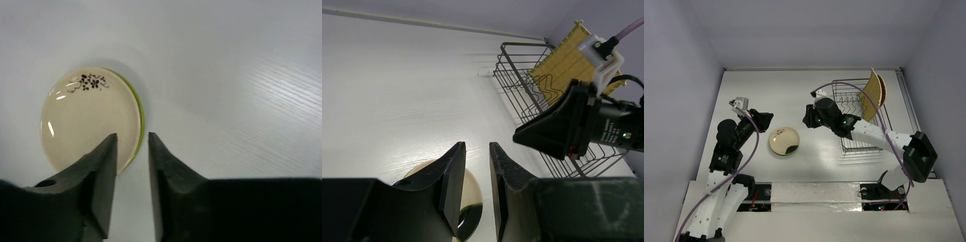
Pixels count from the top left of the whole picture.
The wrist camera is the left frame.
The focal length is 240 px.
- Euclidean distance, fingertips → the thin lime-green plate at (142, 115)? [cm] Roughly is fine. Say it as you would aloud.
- Fourteen centimetres.
